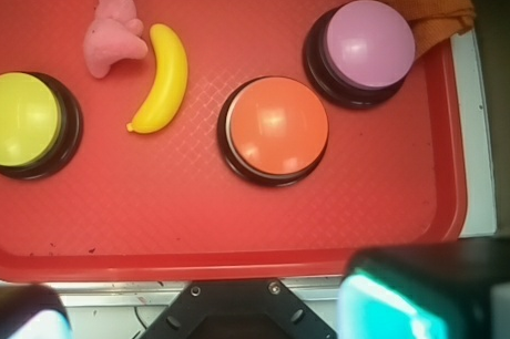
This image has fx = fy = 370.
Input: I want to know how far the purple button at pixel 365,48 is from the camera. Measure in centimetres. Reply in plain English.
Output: The purple button at pixel 365,48 appears at a camera distance of 26.6 centimetres.
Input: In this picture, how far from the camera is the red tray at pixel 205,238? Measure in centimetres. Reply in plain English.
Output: The z-distance from the camera to the red tray at pixel 205,238 is 28.9 centimetres.
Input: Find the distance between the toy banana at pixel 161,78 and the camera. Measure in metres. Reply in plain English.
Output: From the lens, the toy banana at pixel 161,78 is about 0.280 metres away.
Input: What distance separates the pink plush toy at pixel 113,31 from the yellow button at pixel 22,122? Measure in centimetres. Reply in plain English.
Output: In the real scene, the pink plush toy at pixel 113,31 and the yellow button at pixel 22,122 are separated by 9.4 centimetres, point to point.
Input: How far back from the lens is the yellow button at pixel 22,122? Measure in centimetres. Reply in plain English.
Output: The z-distance from the camera to the yellow button at pixel 22,122 is 26.2 centimetres.
